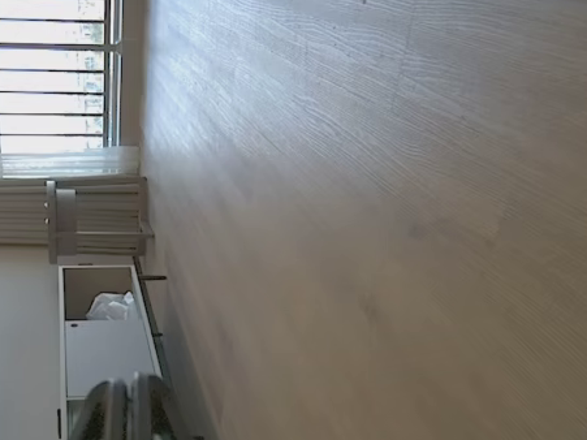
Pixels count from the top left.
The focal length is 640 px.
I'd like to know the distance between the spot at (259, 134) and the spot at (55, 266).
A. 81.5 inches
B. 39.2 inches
A. 81.5 inches

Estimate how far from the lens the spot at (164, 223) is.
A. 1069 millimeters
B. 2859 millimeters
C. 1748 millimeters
B. 2859 millimeters

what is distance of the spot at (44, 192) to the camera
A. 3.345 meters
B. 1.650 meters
A. 3.345 meters

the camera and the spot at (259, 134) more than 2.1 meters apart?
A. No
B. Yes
A. No

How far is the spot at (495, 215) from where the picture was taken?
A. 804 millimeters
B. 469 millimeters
A. 804 millimeters

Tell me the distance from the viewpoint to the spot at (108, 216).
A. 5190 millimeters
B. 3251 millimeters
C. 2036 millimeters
B. 3251 millimeters

